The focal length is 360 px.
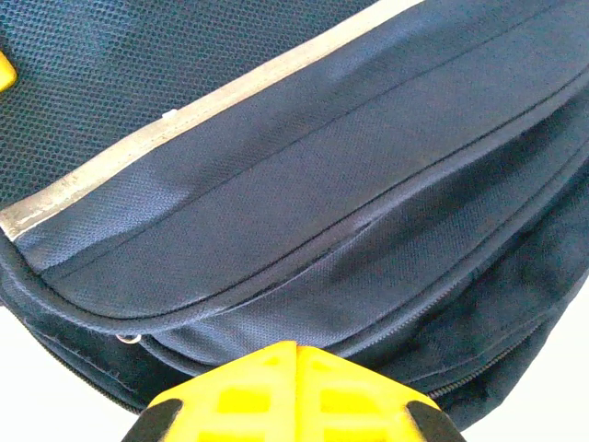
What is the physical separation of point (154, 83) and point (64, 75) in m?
0.031

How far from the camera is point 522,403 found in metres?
0.210

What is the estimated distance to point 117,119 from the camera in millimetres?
124

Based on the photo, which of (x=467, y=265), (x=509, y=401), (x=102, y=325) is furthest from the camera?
(x=509, y=401)

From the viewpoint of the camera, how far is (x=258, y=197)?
12.3cm

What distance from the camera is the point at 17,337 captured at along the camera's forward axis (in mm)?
201

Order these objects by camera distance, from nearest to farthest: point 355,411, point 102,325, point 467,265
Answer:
point 355,411 → point 102,325 → point 467,265

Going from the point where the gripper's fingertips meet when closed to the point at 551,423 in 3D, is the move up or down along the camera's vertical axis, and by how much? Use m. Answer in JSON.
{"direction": "down", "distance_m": 0.080}

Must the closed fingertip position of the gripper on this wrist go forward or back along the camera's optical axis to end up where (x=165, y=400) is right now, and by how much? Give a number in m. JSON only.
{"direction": "back", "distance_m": 0.030}

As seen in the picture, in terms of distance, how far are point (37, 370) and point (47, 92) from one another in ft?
0.518

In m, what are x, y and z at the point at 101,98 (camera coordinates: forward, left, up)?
(0.124, 0.066, 0.043)

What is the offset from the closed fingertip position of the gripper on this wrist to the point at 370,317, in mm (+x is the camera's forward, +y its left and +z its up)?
(50, -29, -1)

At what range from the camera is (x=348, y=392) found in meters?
0.069

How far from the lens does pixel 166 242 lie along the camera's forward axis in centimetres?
12.0

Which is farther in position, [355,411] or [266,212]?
[266,212]

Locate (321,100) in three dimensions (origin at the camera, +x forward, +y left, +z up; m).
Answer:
(0.128, -0.010, 0.043)

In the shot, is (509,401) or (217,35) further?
(509,401)

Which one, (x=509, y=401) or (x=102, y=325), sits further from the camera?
(x=509, y=401)

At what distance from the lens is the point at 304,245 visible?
0.122 m

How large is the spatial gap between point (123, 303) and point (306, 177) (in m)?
0.073

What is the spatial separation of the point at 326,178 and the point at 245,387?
7.6 centimetres

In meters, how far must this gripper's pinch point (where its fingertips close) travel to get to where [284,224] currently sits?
0.046

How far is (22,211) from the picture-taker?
0.381 feet

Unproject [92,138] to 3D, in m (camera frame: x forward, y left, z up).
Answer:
(0.122, 0.068, 0.029)

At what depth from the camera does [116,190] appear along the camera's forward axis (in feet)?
0.387

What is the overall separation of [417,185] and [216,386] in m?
0.094

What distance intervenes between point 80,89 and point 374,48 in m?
0.104
